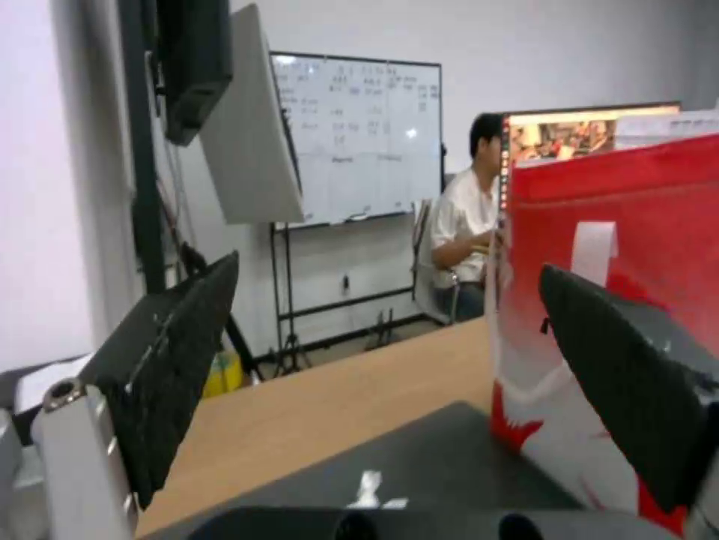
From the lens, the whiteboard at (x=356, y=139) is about 2929 millimetres away.
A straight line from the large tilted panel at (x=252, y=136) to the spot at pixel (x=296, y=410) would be 1195 millimetres long.
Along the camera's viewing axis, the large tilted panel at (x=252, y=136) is 1545 millimetres out.
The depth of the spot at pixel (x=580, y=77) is 3903 millimetres.
